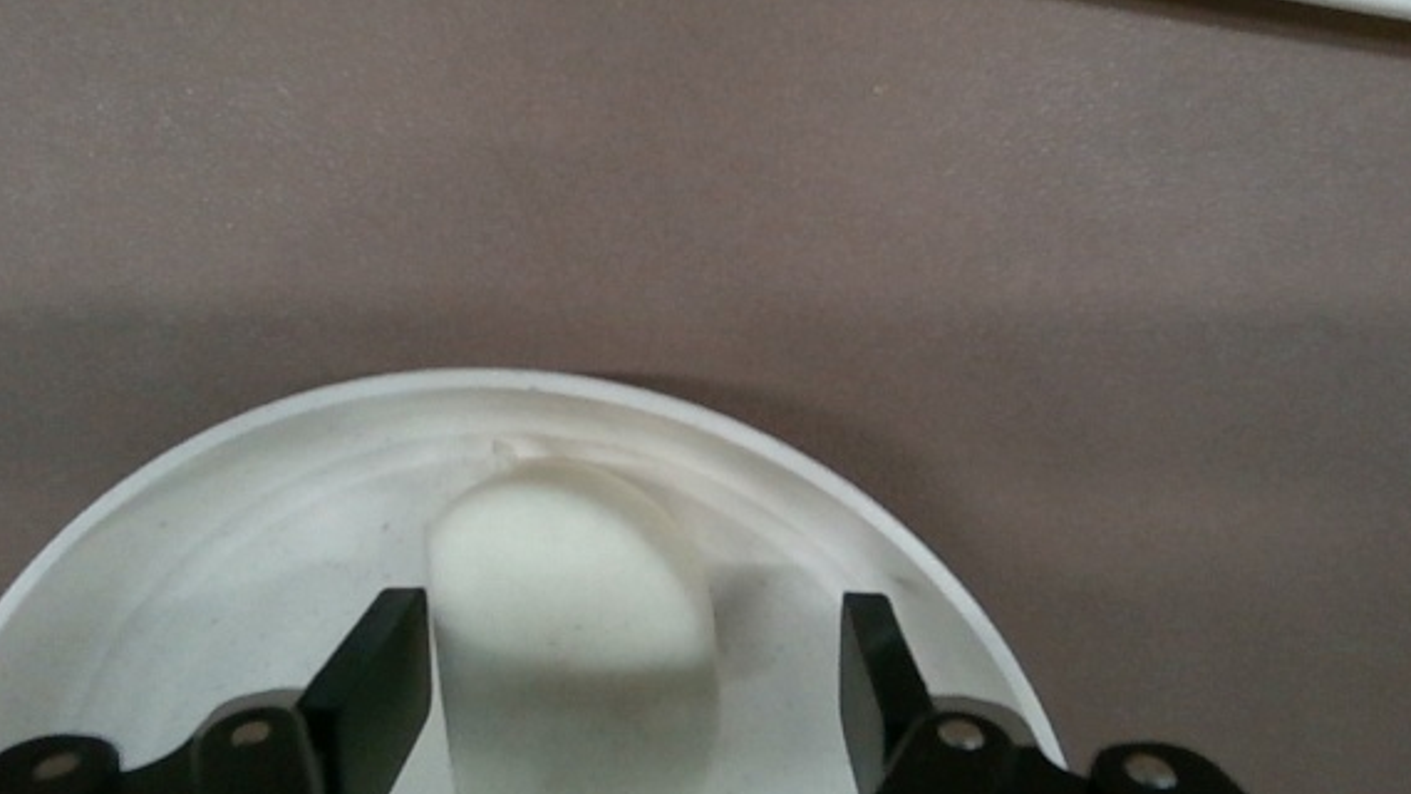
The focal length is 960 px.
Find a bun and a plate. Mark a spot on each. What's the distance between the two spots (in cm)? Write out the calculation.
Bun: pixel (571, 656), depth ≈ 13.6 cm
Plate: pixel (239, 507), depth ≈ 16.6 cm
Offset across the image ≈ 6.3 cm
Depth offset = 16.6 - 13.6 = 3.0 cm
Straight-line distance = sqrt(offset across the image^2 + depth offset^2) = sqrt(6.3^2 + 3.0^2) = 7.0 cm
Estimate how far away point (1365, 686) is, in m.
0.177
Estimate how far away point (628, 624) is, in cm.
13.7
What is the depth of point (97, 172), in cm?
17.3
